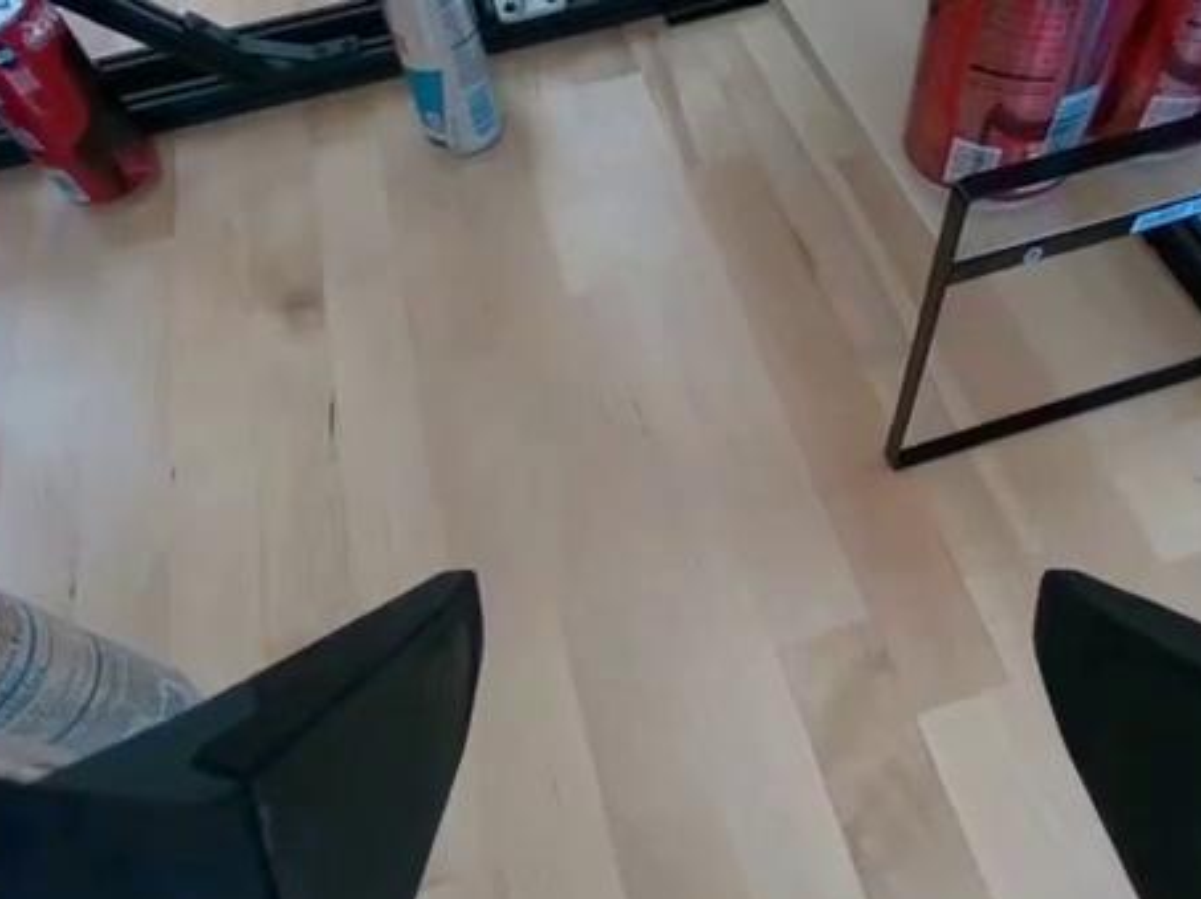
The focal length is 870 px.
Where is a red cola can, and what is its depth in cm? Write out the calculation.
Location: (9, 49)
Opposite edges: (6, 125), (83, 55)
Apparent size = √((83 − 6)² + (125 − 55)²) = 104 px
Physical size ≈ 6.2 cm
Distance = focal length × physical size / apparent size = 870 × 6.2 / 104 = 51.9 cm
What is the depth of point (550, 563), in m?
0.426
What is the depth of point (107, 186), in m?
0.568
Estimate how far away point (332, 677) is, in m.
0.075
